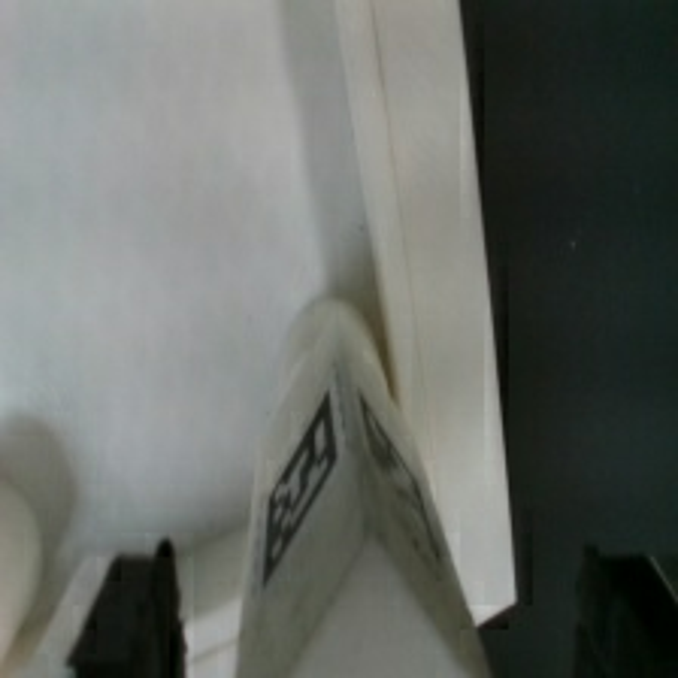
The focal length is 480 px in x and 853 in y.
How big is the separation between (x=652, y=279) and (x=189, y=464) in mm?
164

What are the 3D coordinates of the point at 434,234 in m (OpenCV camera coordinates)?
(0.024, -0.015, 0.127)

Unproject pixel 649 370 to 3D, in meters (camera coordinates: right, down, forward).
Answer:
(0.110, 0.007, 0.173)

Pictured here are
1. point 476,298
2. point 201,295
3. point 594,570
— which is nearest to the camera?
point 594,570

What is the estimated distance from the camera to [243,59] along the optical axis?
14.3cm

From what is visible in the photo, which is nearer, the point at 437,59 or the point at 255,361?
the point at 437,59

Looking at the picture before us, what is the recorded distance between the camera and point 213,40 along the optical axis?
0.463ft

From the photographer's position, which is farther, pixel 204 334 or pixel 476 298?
pixel 204 334

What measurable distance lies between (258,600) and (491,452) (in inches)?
3.09

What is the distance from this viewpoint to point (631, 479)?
180mm

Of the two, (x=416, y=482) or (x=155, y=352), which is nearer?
(x=416, y=482)

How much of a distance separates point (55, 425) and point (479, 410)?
0.437ft

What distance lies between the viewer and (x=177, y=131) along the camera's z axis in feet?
0.473

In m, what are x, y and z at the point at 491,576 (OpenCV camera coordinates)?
(0.045, 0.042, 0.146)

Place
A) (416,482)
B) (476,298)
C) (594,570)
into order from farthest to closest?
(476,298) > (416,482) > (594,570)

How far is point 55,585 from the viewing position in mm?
164

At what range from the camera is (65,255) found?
0.483ft

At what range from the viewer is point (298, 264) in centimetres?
15.4

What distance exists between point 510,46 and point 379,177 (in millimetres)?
57

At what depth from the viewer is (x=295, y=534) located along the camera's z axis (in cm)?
8.8

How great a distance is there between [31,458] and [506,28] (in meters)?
0.170

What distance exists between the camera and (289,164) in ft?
0.487

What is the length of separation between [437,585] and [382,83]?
7.2 centimetres
